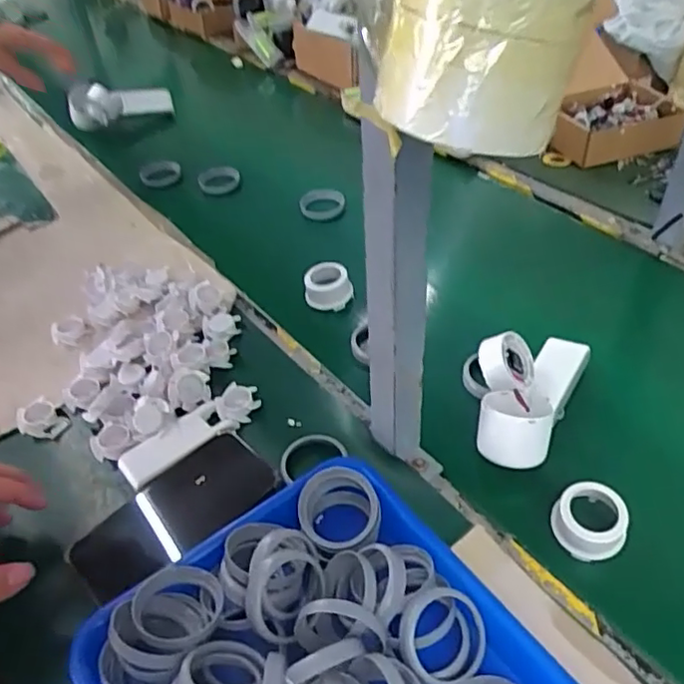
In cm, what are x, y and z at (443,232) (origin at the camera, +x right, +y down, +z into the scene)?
(16.9, -18.2, 103.8)

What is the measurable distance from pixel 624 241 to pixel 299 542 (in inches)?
22.45

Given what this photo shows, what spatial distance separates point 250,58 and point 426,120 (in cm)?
131.5

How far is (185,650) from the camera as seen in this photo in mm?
392

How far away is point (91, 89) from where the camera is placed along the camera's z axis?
1092 millimetres

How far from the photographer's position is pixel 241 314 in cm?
69.4

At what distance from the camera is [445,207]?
100.9 cm

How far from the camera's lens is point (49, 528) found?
0.54 meters

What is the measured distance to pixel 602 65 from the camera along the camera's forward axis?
953 millimetres

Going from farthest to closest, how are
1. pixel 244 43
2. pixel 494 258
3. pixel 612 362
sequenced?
pixel 244 43 → pixel 494 258 → pixel 612 362

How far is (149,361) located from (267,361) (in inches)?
4.75

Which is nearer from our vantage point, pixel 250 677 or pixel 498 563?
pixel 250 677

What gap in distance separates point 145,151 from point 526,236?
0.74 m

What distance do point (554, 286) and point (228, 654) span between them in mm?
663

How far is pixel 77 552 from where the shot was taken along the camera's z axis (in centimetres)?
48.7

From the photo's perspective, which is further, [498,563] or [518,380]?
[518,380]

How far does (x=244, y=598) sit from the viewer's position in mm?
418

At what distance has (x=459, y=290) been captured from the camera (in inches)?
41.20

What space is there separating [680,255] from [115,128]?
1.02 m

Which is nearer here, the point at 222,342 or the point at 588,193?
the point at 222,342

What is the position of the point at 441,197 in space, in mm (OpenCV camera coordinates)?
(161, -233, 1006)

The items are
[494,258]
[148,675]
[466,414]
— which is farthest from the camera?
[466,414]

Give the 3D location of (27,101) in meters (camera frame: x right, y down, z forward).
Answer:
(-0.628, -0.481, 1.241)
